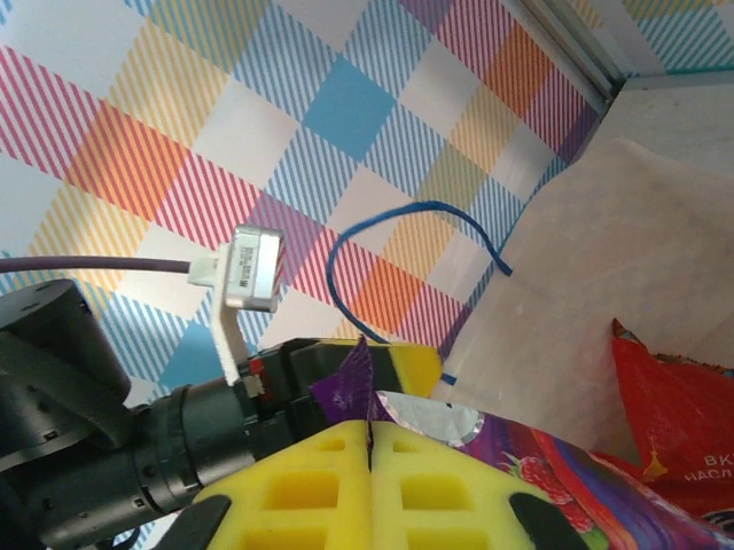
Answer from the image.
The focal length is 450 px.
Depth comparison of point (403,279) and point (561,376): the farther is point (403,279).
The vector from point (654,156) to point (403,279) has a length of 0.41m.
Point (654,156) sits 0.24m from the camera.
From point (17,466) to point (524,495) it is 0.23m.
Comparing how far point (568,217) and point (524,495) are from the camera, the farther is point (568,217).
